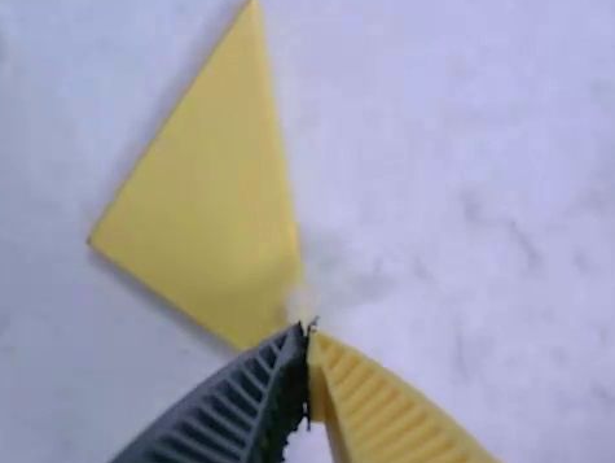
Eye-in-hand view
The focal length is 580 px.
Which has the larger depth value, the spot at pixel (136, 459) or the spot at pixel (115, 175)? Reply in plain English. Checking the spot at pixel (136, 459) against the spot at pixel (115, 175), the farther from the camera turns out to be the spot at pixel (115, 175).
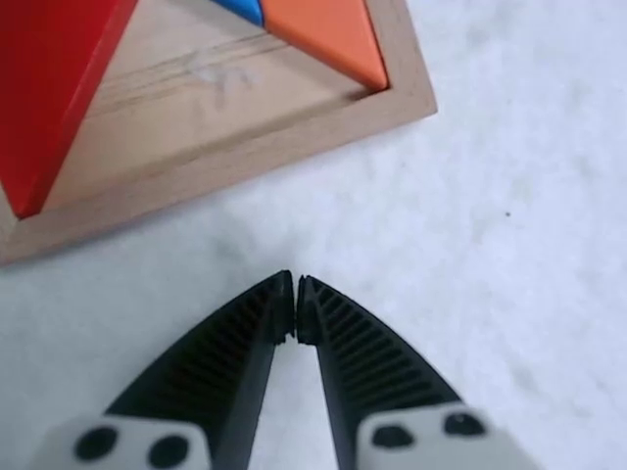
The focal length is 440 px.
Which has the larger depth value, the spot at pixel (32, 173) or the spot at pixel (554, 364)? Reply in plain English. Checking the spot at pixel (32, 173) against the spot at pixel (554, 364), the farther from the camera turns out to be the spot at pixel (554, 364).
